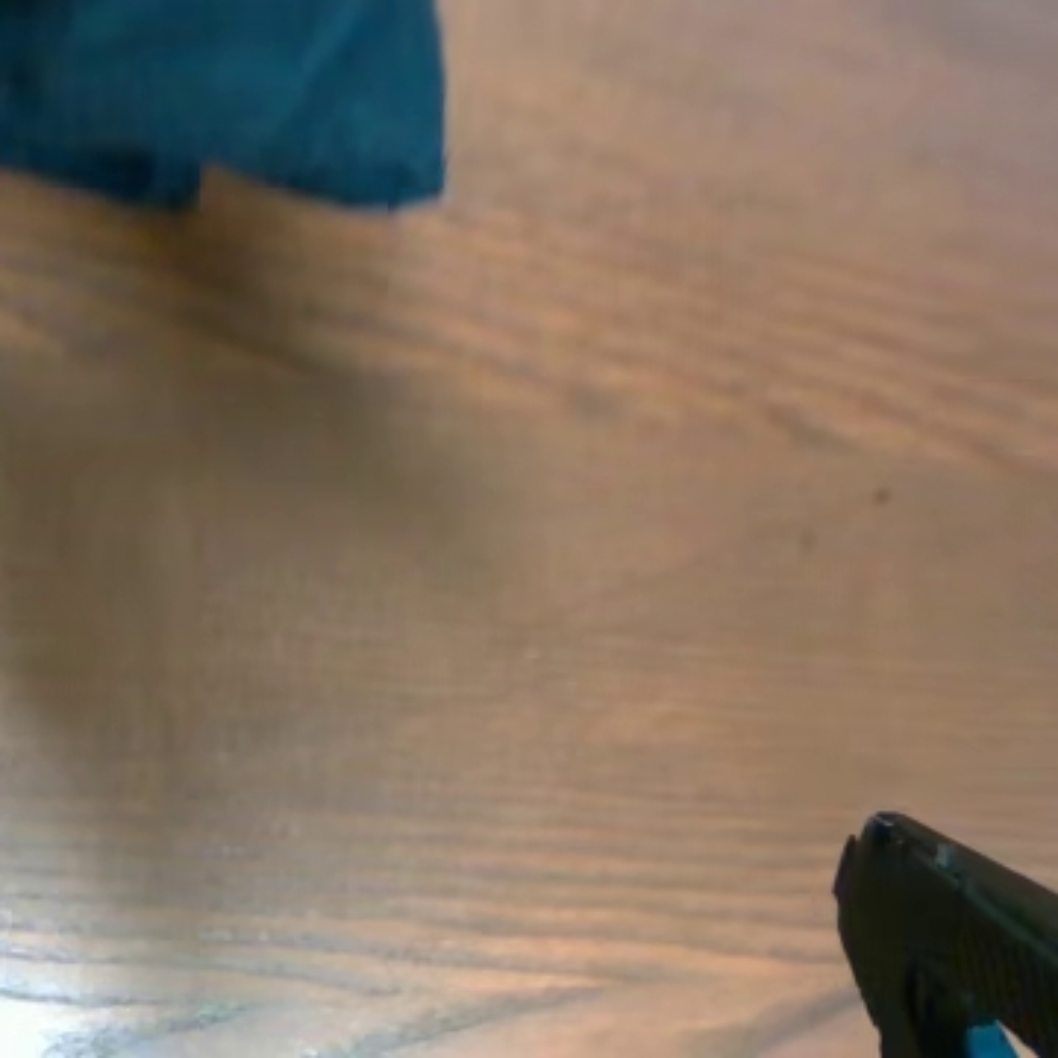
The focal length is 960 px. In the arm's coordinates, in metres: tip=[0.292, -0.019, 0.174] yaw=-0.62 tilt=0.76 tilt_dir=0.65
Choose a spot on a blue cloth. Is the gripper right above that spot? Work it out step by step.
Blue cloth: at (104, 92)
Going straight down, the gripper lands at: (205, 815)
Error right in the picture ≈ -0.046 m
Error up in the picture ≈ 0.204 m
Picture right, in the arm's axes = (cos(yaw), sin(yaw)) = (cos(-0.62), sin(-0.62)) = (0.814, -0.581)
Picture up, in the arm's axes = (-sin(yaw), cos(yaw)) = (0.581, 0.814)
Move = error right × picture right + error up × picture up = -0.046 × (0.814, -0.581) + 0.204 × (0.581, 0.814) = (0.081, 0.193) m
Target = tip + move = (0.292, -0.019) + (0.081, 0.193) = (0.373, 0.174) m
Length of the move = √(0.081² + 0.193²) = 0.209 m
Lined up (within 0.02 m)? 0.209 ≥ 0.02, so no
